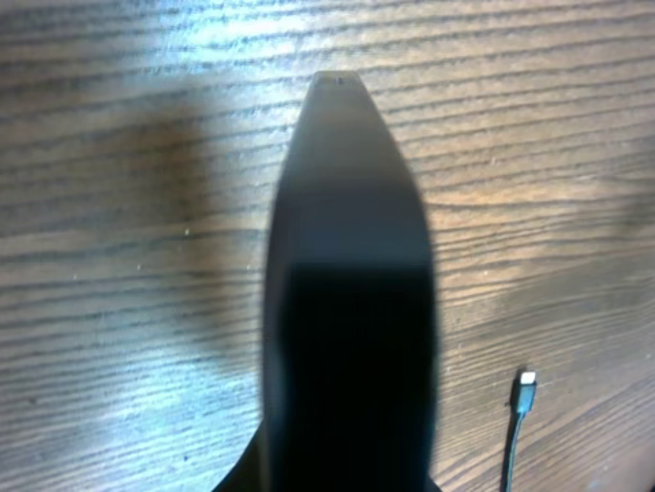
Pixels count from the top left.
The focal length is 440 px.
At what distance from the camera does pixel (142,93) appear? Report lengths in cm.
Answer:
roughly 13.3 cm
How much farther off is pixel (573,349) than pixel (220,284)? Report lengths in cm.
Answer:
roughly 11.3 cm
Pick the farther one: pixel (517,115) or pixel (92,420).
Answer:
pixel (517,115)
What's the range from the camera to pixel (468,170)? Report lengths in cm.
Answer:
roughly 19.4 cm
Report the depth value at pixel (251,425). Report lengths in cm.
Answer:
roughly 19.0 cm
